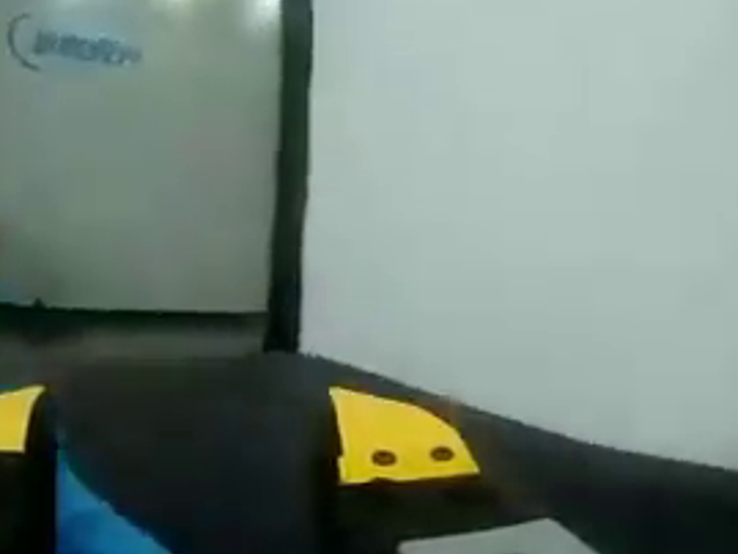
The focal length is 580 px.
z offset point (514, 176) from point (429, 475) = 65.3 cm
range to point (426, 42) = 84.5 cm
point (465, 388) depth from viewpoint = 81.8 cm
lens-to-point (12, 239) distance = 81.9 cm
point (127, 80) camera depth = 89.9 cm
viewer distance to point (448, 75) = 81.8 cm
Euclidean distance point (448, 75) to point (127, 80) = 55.0 cm
